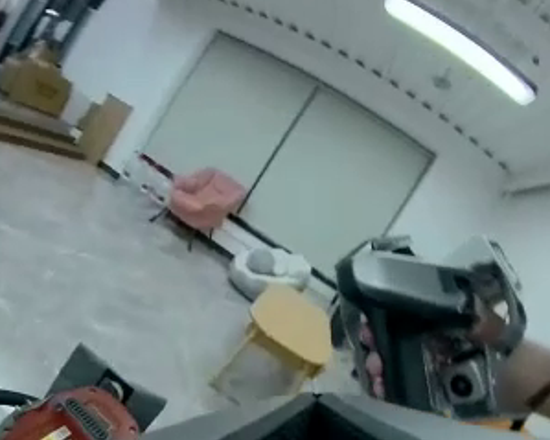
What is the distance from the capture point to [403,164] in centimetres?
332.1

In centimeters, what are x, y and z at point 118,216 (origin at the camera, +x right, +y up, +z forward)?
(-157.0, 6.7, 267.4)

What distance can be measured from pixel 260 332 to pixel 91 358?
843mm

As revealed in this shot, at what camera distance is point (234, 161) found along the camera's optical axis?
3.671 metres

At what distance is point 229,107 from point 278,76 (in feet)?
2.532

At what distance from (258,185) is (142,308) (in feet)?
7.665

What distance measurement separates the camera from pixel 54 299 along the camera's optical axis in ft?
3.887

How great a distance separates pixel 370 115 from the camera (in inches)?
133.87

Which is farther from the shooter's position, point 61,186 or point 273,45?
point 273,45

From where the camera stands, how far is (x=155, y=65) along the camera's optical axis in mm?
3798

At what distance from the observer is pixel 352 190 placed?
341.6cm

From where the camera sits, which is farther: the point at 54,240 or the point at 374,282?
the point at 54,240

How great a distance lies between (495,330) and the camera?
0.151m

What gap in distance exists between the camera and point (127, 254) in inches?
82.01

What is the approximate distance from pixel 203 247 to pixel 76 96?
334.5 centimetres

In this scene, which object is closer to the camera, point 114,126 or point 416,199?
point 416,199

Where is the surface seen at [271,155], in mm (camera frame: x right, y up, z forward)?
(-53, 829, 3594)
